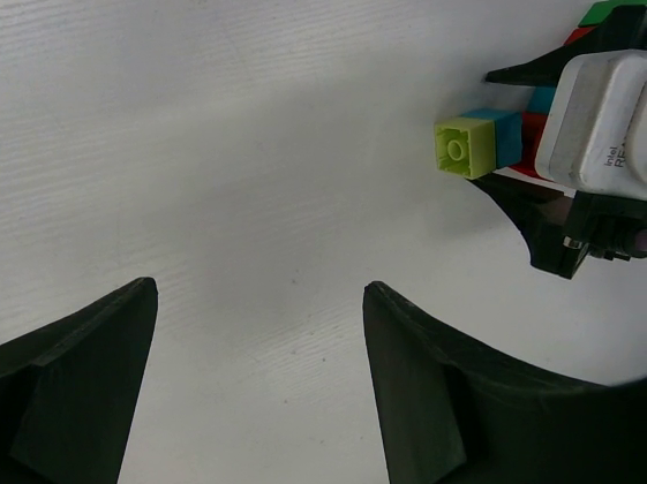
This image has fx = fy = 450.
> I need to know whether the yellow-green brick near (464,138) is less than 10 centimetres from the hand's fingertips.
No
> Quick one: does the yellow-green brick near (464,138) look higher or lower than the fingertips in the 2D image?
Higher
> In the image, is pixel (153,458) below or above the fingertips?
Below
